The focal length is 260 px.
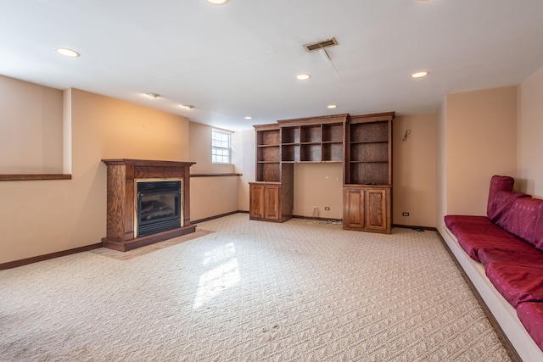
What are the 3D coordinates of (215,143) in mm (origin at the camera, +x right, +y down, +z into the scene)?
(-1504, -995, 6852)

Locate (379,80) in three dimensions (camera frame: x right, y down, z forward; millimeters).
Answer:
(1405, -1300, 3338)

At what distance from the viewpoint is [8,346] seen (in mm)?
1734

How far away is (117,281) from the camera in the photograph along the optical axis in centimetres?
276

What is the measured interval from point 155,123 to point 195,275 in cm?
330

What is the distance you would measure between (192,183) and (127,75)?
2958 mm

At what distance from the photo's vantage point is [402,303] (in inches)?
90.7

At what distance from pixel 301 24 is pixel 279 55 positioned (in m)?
0.57

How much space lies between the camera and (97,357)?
5.35ft

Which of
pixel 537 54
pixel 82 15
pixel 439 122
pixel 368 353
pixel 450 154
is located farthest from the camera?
pixel 439 122

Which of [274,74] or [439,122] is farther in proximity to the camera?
[439,122]

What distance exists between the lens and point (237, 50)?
2512mm

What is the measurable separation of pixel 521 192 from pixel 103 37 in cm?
498

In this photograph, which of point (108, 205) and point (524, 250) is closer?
point (524, 250)

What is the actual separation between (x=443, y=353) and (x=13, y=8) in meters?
3.85

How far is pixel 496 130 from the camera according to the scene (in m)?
3.58

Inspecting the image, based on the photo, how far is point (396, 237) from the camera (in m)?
4.58

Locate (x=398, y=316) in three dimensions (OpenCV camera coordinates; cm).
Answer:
(103, 110, 209)

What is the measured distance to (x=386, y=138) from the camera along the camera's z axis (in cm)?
537

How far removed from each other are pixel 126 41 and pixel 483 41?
3246 millimetres

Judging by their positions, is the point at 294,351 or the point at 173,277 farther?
the point at 173,277

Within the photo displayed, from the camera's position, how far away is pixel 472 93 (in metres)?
3.69

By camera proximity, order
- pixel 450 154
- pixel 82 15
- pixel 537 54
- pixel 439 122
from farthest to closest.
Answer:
pixel 439 122
pixel 450 154
pixel 537 54
pixel 82 15
